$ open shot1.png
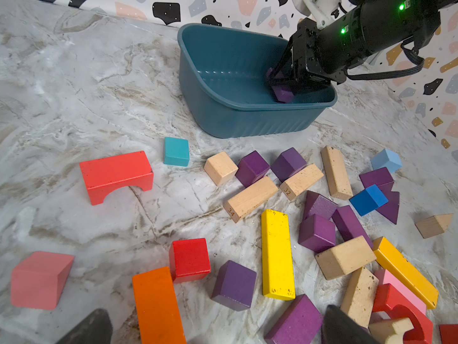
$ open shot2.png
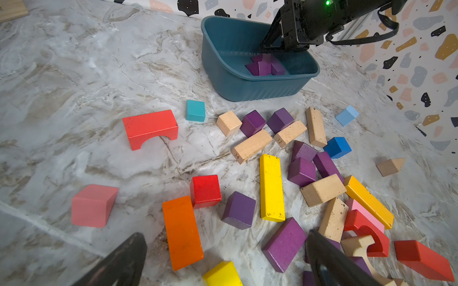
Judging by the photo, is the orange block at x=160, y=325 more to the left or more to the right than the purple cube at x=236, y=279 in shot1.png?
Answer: Left
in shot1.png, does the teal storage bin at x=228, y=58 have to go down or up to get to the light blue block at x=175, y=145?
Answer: Down
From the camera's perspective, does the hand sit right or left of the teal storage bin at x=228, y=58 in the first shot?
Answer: Left
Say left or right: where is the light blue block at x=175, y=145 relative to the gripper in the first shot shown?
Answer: Left
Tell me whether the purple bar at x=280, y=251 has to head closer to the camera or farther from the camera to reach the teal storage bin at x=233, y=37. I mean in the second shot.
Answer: Farther
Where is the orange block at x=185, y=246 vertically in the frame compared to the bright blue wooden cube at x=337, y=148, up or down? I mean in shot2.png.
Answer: Down
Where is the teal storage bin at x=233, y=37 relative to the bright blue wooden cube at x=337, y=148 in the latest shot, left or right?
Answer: Left
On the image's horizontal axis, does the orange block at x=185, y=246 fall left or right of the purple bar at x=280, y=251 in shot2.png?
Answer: Left
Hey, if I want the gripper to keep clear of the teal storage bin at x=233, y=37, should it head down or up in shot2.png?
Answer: Down
